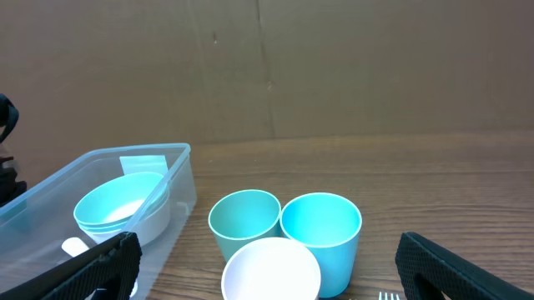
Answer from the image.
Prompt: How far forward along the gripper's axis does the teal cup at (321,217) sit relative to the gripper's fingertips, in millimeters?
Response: 166

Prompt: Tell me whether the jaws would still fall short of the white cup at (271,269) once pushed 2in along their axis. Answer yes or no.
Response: Yes

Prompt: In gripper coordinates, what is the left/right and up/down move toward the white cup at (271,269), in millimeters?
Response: right: 5; down: 113

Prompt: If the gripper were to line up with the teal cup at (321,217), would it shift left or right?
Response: right

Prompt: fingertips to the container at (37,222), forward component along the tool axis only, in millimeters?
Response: 202

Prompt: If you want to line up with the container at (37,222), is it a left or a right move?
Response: left

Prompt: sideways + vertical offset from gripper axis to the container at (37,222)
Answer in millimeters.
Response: left: 295; down: 159

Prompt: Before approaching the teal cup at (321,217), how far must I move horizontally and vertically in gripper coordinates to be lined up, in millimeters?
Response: right: 61; down: 119

